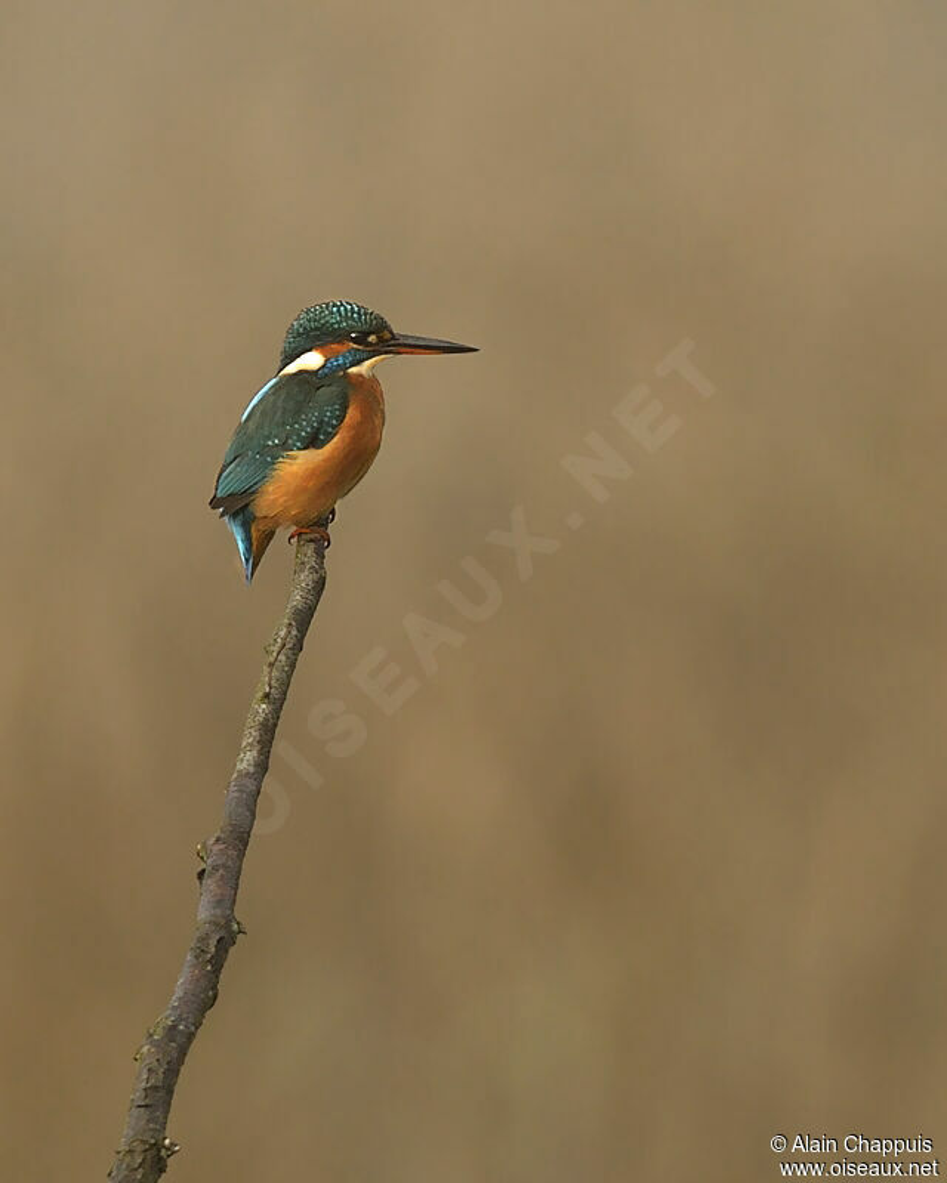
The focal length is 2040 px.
Estimate the kingfisher at [311, 428]'s real width, not how big it looks in the image. [meters]
Answer:
0.053 meters
